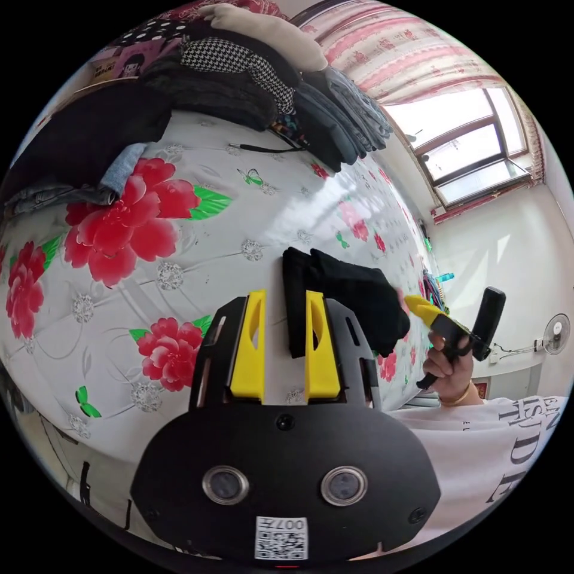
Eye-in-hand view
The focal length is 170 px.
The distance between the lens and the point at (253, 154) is 29 cm.
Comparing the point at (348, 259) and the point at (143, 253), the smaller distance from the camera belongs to the point at (143, 253).
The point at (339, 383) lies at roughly 6 cm from the camera.
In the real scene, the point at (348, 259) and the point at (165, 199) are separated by 38 cm, point to point.
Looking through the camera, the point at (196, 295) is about 18 cm away.
